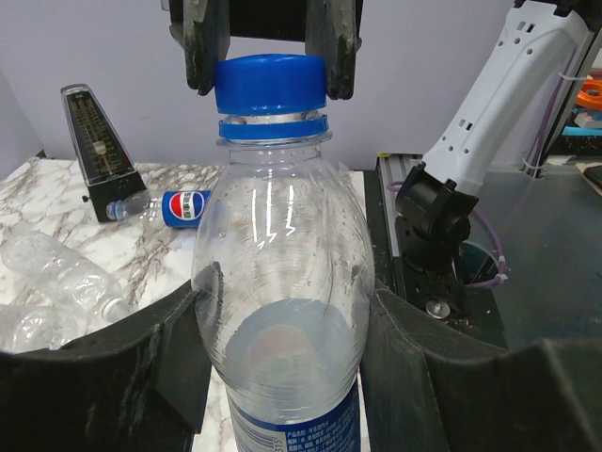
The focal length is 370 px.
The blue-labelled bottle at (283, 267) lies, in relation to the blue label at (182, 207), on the right side of it in the image.
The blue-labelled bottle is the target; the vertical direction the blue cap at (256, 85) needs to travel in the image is down.
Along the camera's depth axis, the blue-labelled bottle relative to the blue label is closer.
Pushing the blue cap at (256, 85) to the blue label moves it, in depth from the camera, farther
